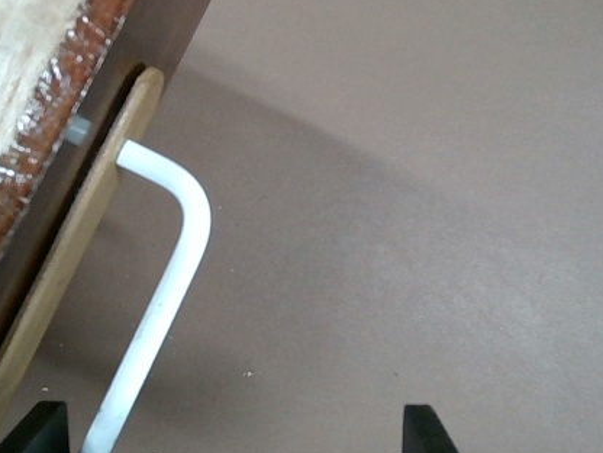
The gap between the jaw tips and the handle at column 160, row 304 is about 50 millimeters.
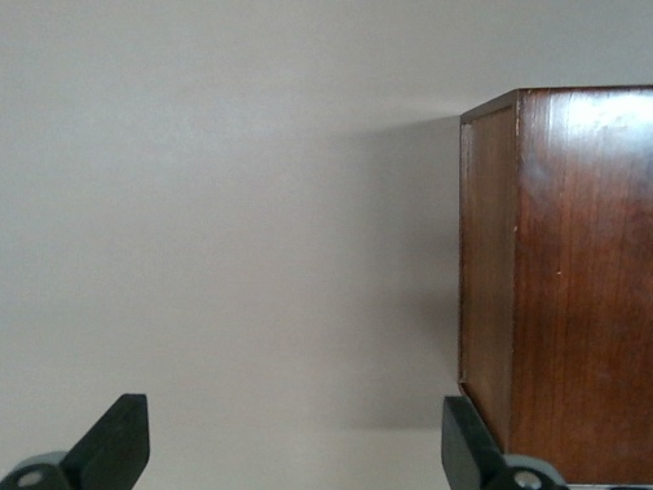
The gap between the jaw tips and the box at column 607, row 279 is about 350 millimeters.
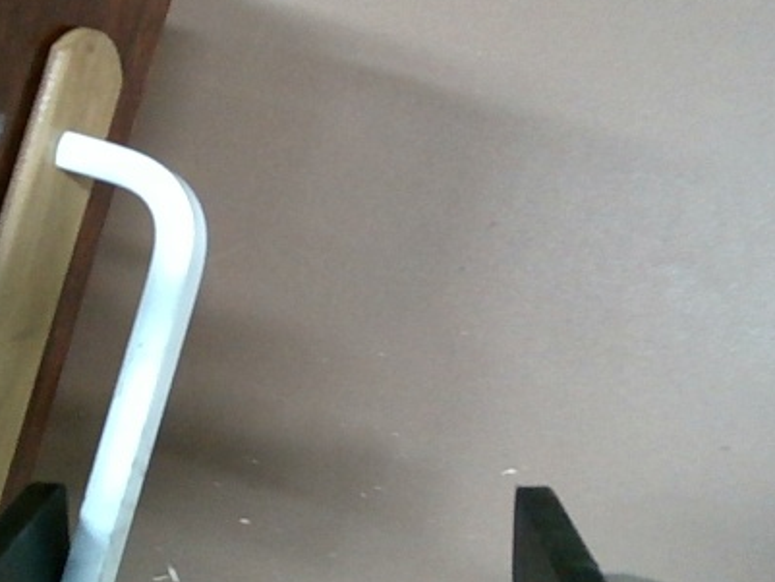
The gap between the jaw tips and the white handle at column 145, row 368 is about 52 millimeters.
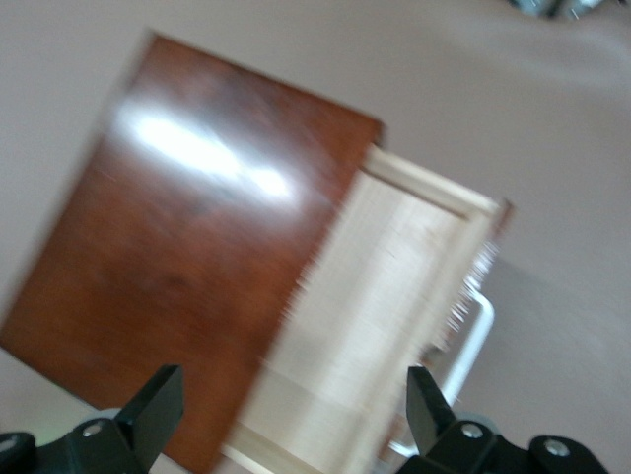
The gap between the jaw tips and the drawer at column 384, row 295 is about 249 millimeters.
